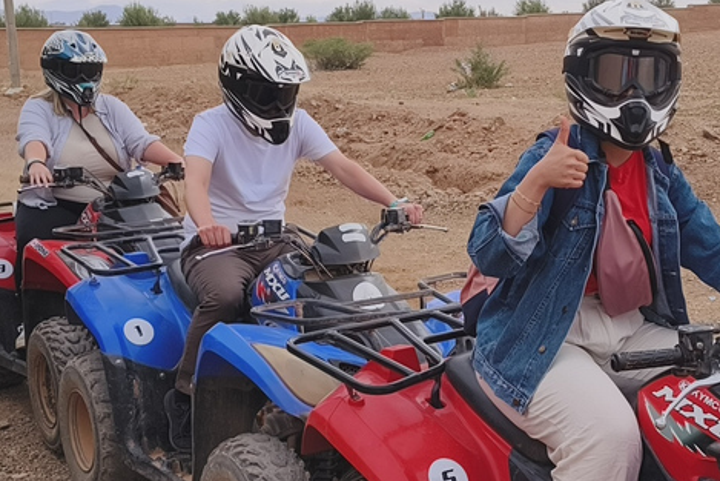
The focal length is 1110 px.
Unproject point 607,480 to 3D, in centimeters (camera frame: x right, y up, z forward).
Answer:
(60, -58, 269)

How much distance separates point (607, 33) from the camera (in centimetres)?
293

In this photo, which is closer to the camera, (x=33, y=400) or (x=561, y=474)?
(x=561, y=474)

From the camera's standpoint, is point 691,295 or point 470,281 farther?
point 691,295

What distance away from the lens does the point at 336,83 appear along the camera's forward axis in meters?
29.6

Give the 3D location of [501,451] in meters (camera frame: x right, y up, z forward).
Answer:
(0.40, -0.59, 3.12)

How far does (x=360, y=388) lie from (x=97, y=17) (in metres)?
49.0

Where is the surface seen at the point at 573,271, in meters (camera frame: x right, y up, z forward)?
(0.57, -0.08, 2.95)

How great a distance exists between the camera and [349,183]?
17.6 ft

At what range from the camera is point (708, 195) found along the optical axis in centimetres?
1161

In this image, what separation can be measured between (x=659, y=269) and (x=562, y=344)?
0.38m

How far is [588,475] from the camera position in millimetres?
2700

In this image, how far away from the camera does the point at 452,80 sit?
28305 millimetres

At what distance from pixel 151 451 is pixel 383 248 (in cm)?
601

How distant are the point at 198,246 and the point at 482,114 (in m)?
14.2

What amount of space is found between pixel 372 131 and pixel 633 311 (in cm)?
1363

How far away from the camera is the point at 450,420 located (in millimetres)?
3284

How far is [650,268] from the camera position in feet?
10.1

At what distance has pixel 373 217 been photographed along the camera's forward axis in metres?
12.5

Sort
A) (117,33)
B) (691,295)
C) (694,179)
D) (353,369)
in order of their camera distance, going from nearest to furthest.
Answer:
(353,369), (691,295), (694,179), (117,33)

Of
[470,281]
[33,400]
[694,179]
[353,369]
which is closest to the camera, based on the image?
[470,281]

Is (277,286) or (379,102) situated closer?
(277,286)

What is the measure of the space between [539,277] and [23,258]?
4193mm
